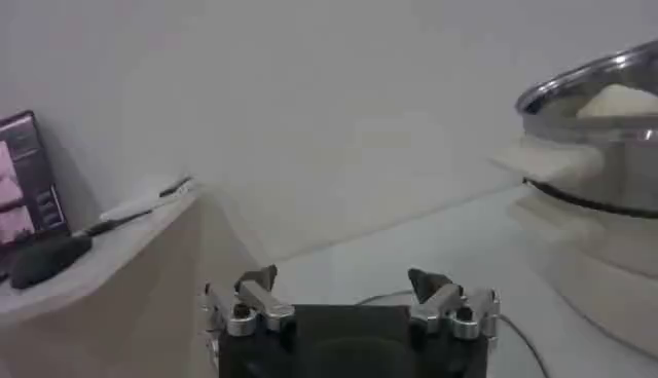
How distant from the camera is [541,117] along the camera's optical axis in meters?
0.282

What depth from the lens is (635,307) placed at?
0.277m

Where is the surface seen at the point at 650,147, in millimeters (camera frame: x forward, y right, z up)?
(217, 207, 27)

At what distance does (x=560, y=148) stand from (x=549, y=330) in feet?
0.662

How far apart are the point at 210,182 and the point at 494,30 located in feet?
1.907

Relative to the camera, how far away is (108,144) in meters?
0.658

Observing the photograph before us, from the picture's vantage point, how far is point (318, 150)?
0.648 metres

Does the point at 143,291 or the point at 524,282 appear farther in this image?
the point at 143,291

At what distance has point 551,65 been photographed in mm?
574

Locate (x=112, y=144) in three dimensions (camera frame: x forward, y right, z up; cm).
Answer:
(65.8, -41.8, 8.8)

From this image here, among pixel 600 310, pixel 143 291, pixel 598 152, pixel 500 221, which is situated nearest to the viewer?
pixel 598 152

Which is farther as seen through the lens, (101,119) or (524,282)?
(101,119)

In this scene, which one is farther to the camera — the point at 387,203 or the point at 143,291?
the point at 143,291

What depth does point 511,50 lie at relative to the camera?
570 mm

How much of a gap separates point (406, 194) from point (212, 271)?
451 millimetres

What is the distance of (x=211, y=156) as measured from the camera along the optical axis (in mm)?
661

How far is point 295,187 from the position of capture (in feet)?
2.214

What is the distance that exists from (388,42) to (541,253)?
0.404 meters

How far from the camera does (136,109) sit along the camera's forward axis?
63.6 centimetres

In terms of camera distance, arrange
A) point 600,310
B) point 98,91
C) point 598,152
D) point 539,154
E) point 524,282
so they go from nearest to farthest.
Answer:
point 598,152 → point 539,154 → point 600,310 → point 524,282 → point 98,91

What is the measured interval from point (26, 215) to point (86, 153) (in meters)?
0.153

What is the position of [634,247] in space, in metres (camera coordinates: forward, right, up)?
(0.255, 0.233, -0.044)

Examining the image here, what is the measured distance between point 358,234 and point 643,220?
49.3cm
